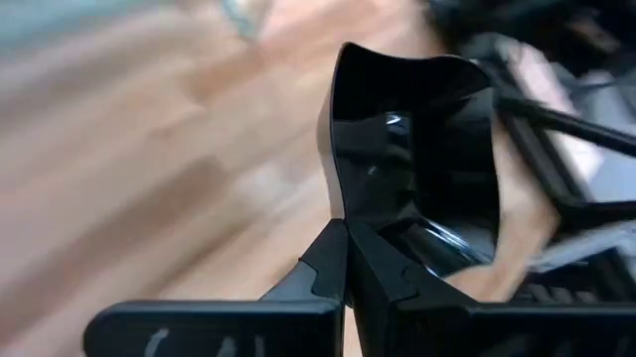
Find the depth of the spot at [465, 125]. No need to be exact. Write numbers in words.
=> One hundred forty-two millimetres.
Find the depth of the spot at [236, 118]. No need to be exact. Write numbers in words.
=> Three hundred fifty millimetres.
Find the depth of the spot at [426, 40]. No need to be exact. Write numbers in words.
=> Four hundred eighty-three millimetres.
